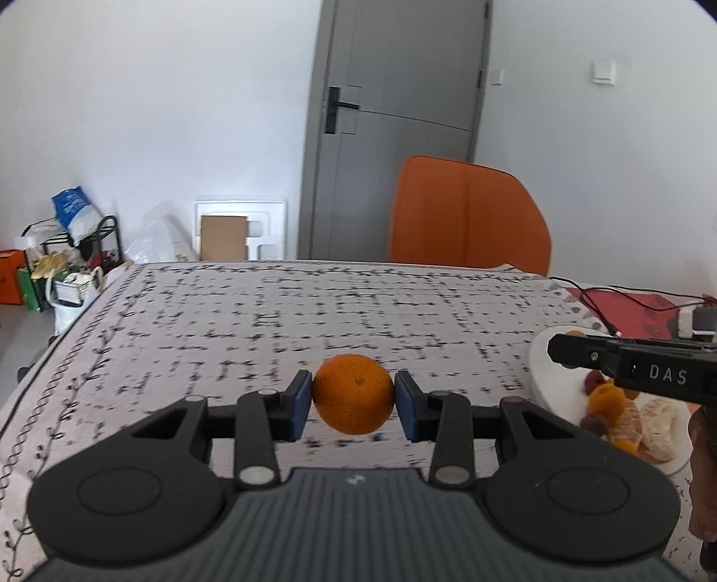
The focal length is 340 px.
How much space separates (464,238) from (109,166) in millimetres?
1714

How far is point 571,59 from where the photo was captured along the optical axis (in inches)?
31.73

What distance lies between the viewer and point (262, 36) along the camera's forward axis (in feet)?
3.777

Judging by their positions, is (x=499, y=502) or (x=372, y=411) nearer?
(x=499, y=502)

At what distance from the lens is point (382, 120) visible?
1456mm

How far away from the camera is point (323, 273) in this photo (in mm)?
439

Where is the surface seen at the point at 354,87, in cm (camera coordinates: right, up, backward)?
(-0.5, 100.6, -134.9)

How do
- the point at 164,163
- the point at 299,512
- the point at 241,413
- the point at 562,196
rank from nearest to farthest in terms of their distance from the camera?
the point at 299,512
the point at 241,413
the point at 562,196
the point at 164,163

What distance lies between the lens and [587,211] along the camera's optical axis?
0.906m

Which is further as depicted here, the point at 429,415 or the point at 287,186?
the point at 287,186

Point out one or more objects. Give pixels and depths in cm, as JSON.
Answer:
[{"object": "orange", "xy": [353, 393], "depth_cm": 12.9}]

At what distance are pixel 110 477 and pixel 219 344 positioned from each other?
248 mm

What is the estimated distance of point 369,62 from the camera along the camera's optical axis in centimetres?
129.5

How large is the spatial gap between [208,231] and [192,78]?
0.790m

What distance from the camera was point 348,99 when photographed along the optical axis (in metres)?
1.377

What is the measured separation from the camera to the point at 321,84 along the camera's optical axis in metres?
1.317

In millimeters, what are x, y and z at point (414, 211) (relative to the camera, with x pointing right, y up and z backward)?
(121, 181, -664)

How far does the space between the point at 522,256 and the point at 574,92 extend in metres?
0.751
